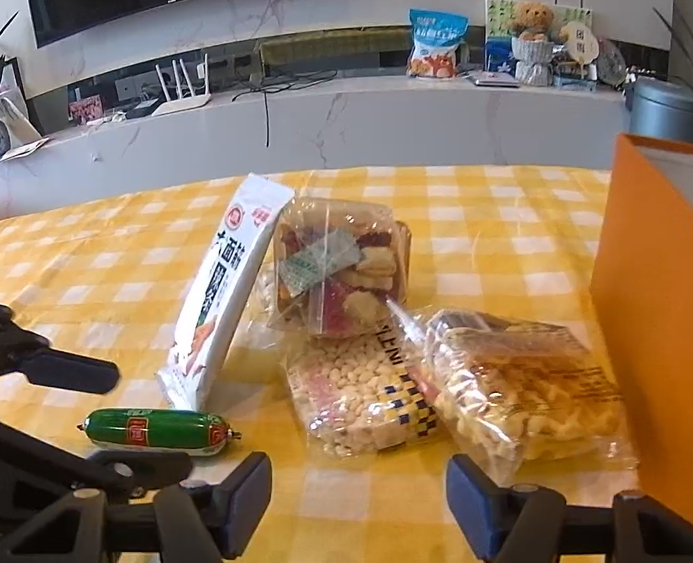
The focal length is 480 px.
(1) Which one is closer up, the point at (504, 260) or the point at (409, 132)?
Solution: the point at (504, 260)
(2) Which one is closer up, the point at (545, 520) or the point at (76, 170)?
Solution: the point at (545, 520)
(3) The point at (34, 115) closer than 0.9 m to the lens?
Solution: no
(4) How much distance separates the camera from the point at (36, 61)?
Solution: 1.63 m
